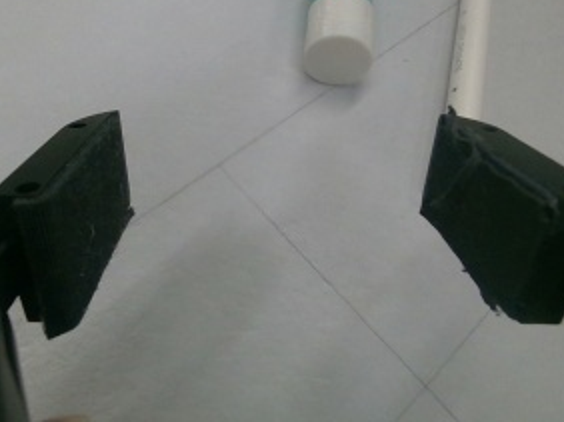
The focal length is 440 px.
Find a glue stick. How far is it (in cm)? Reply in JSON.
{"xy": [337, 45], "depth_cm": 15.6}
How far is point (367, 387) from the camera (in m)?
0.118
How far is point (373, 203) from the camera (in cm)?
14.7
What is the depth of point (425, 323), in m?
0.128
